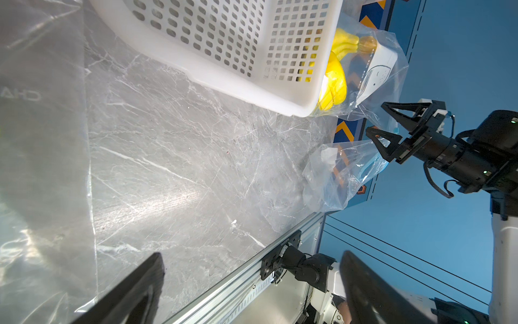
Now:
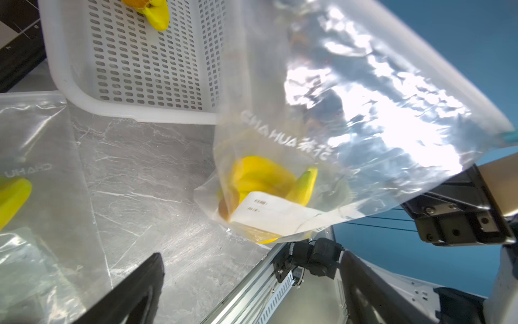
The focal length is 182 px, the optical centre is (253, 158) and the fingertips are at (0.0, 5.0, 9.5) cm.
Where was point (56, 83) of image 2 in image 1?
out of view
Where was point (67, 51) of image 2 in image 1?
out of view
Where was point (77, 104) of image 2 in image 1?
[100, 13]
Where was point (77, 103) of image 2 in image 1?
[102, 10]
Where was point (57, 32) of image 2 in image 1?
out of view
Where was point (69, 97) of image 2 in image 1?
[96, 2]
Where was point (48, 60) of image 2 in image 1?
out of view
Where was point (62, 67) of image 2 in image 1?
out of view
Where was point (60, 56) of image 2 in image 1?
out of view
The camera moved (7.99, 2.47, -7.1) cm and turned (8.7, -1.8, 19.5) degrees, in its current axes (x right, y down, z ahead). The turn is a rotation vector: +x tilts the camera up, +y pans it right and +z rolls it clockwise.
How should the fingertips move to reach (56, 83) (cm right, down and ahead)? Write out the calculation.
Match in image 1: out of view, so can't triangulate
Depth ≈ 16.2 cm
Right of the camera ≈ -17.6 cm
Down from the camera ≈ -6.3 cm
Offset = (right, down, depth) - fingertips = (-17.6, -6.3, 16.2) - (0.0, 5.0, 9.5) = (-17.6, -11.3, 6.7) cm
Is that point where the fingertips would close? no
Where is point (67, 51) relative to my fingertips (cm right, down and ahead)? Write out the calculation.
Match in image 1: out of view, so can't triangulate
Depth ≈ 17.0 cm
Right of the camera ≈ -17.5 cm
Down from the camera ≈ -9.4 cm
Offset = (right, down, depth) - fingertips = (-17.5, -9.4, 17.0) - (0.0, 5.0, 9.5) = (-17.5, -14.4, 7.5) cm
Is that point where the fingertips would close? no
